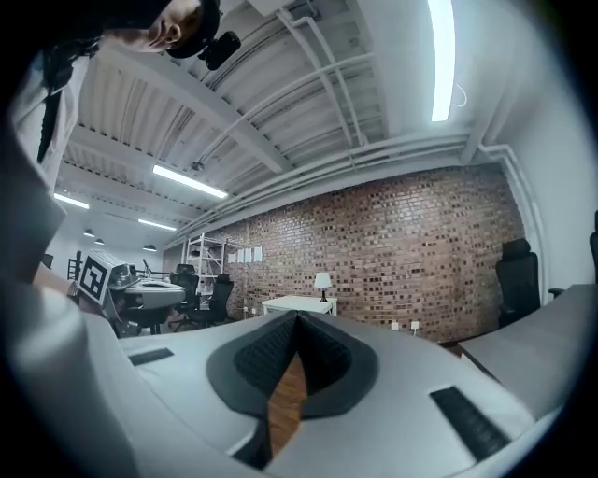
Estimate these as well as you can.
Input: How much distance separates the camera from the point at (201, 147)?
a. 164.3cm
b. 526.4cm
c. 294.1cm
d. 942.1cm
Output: a
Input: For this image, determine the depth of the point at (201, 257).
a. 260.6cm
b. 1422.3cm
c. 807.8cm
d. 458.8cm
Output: a
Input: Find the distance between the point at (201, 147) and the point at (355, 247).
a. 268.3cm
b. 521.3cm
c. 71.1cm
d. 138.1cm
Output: a
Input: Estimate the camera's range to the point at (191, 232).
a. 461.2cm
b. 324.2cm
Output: a
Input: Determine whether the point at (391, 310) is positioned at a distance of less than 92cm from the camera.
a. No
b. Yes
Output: a
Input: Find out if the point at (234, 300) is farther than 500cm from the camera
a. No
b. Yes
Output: a
